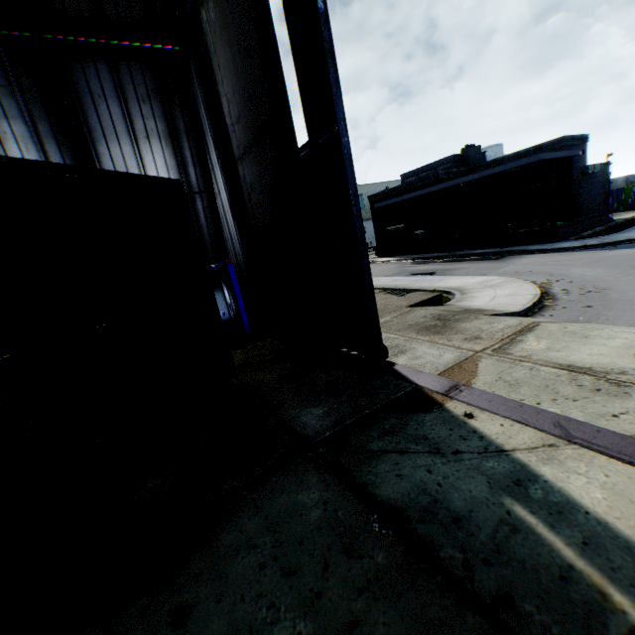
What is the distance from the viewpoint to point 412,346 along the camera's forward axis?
26.5ft

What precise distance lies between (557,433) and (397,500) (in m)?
2.32

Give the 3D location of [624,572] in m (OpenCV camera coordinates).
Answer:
(2.50, 2.08, 2.58)

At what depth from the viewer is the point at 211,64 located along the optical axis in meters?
10.0

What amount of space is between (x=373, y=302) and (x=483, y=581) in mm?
4960

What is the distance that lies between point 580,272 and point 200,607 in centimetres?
1772

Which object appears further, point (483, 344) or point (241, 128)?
point (241, 128)

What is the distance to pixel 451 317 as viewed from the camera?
382 inches

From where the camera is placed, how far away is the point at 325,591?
9.54ft

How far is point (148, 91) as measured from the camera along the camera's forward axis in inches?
465

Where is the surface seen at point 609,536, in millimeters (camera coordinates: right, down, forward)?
(2641, 1977, 2869)

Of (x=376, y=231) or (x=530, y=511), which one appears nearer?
(x=530, y=511)

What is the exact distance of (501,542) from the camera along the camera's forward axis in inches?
119

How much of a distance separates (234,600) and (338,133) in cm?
705

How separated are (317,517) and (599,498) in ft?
9.70

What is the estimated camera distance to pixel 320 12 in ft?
18.5

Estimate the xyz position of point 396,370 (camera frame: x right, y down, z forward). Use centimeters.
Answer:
(170, 114, 685)

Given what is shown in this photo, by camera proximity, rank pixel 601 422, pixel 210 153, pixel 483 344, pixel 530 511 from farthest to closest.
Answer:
pixel 210 153
pixel 483 344
pixel 601 422
pixel 530 511

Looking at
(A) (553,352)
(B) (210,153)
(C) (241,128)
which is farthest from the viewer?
(B) (210,153)

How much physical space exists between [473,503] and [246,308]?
492 inches

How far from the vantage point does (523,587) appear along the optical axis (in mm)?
2625

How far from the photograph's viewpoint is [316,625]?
8.76 ft
